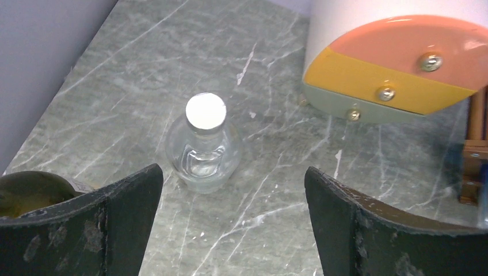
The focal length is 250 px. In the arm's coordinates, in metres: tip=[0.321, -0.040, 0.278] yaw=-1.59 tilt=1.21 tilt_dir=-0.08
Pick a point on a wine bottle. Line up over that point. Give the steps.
Wine bottle: pixel (33, 190)
Going straight down, the gripper lands at: (209, 201)
Gap right in the picture ≈ -0.144 m
Gap up in the picture ≈ -0.010 m, ignoring height (the point only appears above the landing spot because of the viewpoint)
Picture right, in the arm's axes = (cos(yaw), sin(yaw)) = (cos(-1.59), sin(-1.59)) = (-0.019, -1.000)
Picture up, in the arm's axes = (-sin(yaw), cos(yaw)) = (1.000, -0.019)
Move = gap right × picture right + gap up × picture up = -0.144 × (-0.019, -1.000) + (-0.010) × (1.000, -0.019) = (-0.007, 0.144) m
Goal = tip + move = (0.321, -0.040) + (-0.007, 0.144) = (0.314, 0.104) m
Distance to move = √((-0.007)² + 0.144²) = 0.144 m
Lined up to begin with (within 0.02 m)? 0.144 ≥ 0.02, so no
